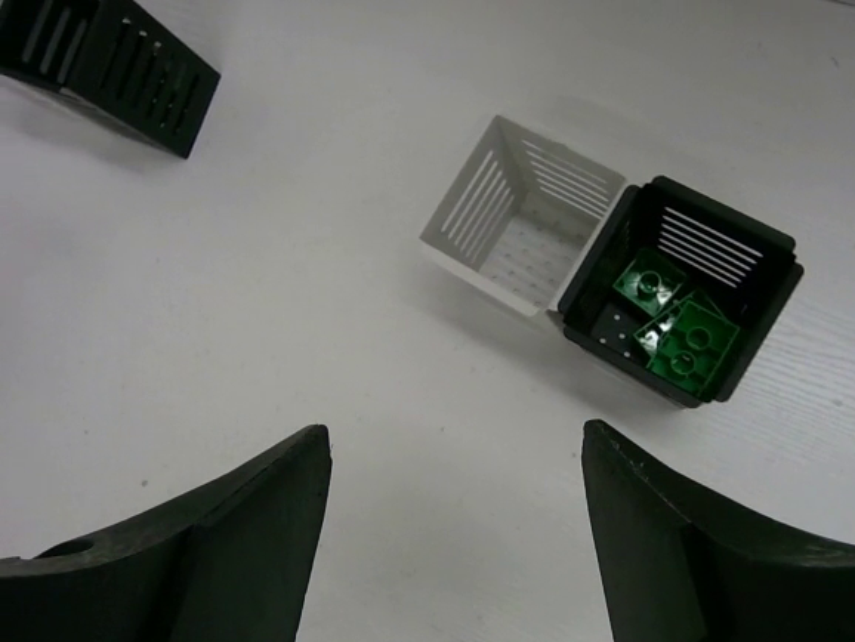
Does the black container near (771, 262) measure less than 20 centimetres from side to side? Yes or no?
yes
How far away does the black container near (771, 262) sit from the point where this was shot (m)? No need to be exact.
approx. 0.27 metres
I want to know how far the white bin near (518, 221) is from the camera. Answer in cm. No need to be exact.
approx. 39 centimetres
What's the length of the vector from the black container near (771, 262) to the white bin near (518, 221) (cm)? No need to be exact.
approx. 17 centimetres
